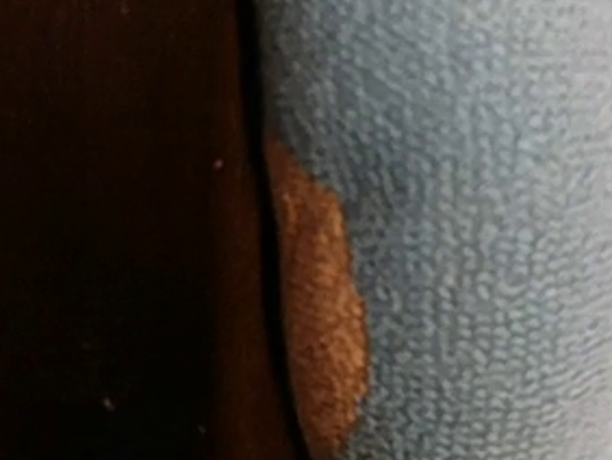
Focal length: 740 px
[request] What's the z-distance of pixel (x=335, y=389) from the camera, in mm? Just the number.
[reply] 72
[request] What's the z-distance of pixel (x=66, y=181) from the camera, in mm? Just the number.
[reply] 69
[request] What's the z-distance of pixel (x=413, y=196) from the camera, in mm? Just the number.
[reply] 63
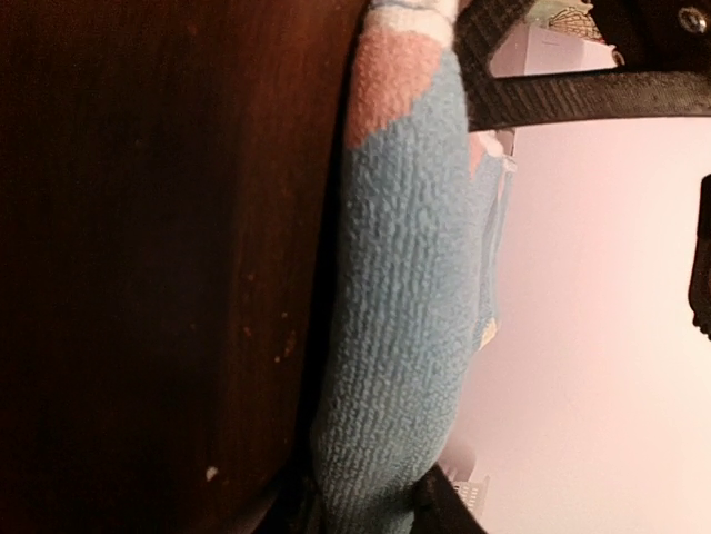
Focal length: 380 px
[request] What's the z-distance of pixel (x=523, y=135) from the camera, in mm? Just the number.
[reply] 466
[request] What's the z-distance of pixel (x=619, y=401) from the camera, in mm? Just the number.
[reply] 451
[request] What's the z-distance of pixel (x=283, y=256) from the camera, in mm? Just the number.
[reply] 60
